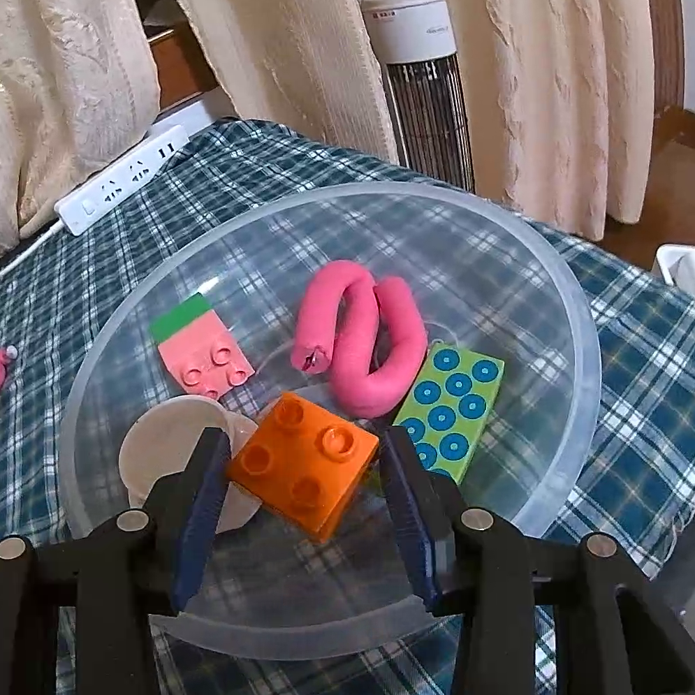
The pink-and-green brick at pixel [200, 352], as compared with the green dotted brick at pixel [452, 408], is found further to the left in the image.
direction to move the pink foam roll at pixel [361, 338] to reach the pink-and-green brick at pixel [200, 352], left or right: left
Along the image's vertical axis, the orange brick at pixel [305, 464] is displaced from the tower heater at pixel [424, 79] in this direction: down.
The translation of the pink-and-green brick at pixel [200, 352] that puts it where the tower heater at pixel [424, 79] is, in camera coordinates, is 208 mm right, 354 mm up and 332 mm forward.
the depth move for the pink-and-green brick at pixel [200, 352] to reach the orange brick at pixel [305, 464], relative to the camera, is closer
direction to move the pink-and-green brick at pixel [200, 352] to reach the orange brick at pixel [305, 464], left or right: right
toward the orange brick at pixel [305, 464], the camera-relative depth direction for the pink foam roll at pixel [361, 338]: closer
